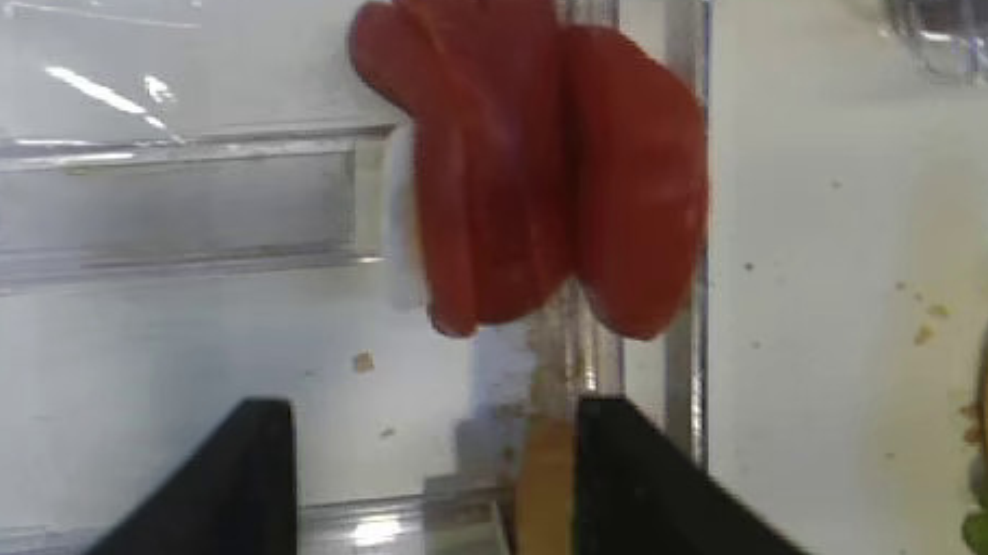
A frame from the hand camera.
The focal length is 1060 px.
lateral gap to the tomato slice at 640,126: right 0.04 meters
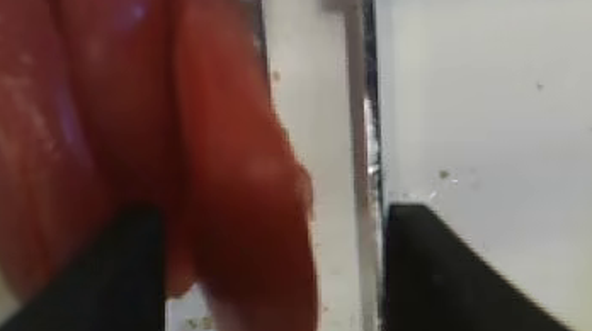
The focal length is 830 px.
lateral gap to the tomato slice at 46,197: left 0.03 meters
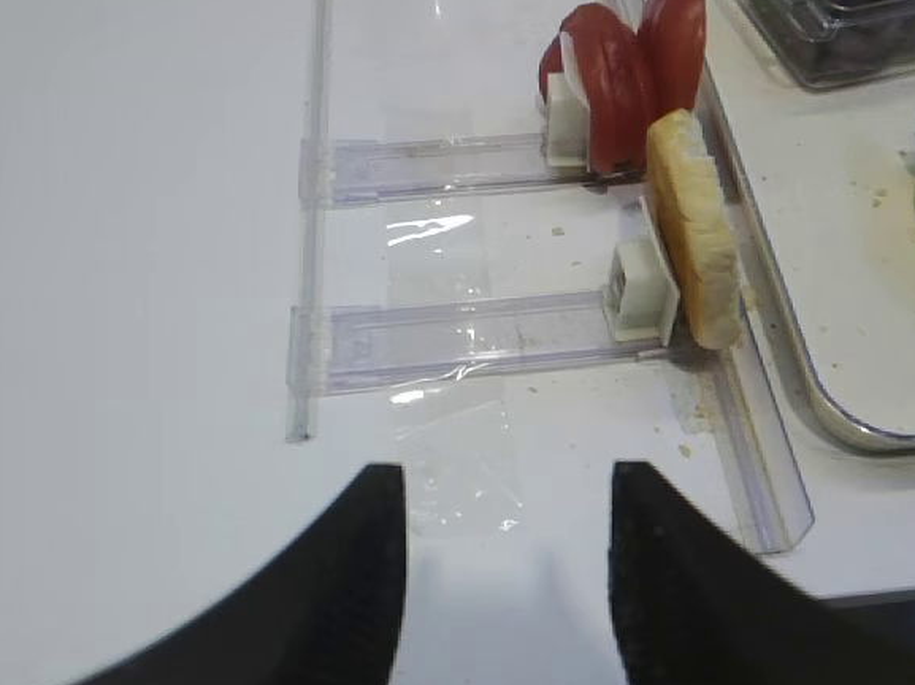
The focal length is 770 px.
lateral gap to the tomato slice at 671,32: right 0.07 meters
